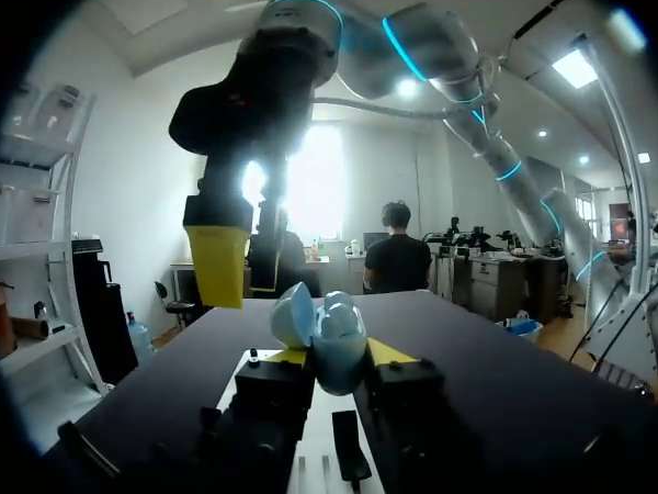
Is the spot at pixel (422, 102) more than 3.2 m from where the picture was taken? (Y/N) N
What distance is the spot at pixel (410, 190) from the camera at? 2.88 m
5 m: is the spot at pixel (344, 149) farther than that from the camera? (Y/N) N
Give me the range from the camera to the spot at pixel (483, 426). 0.14 m
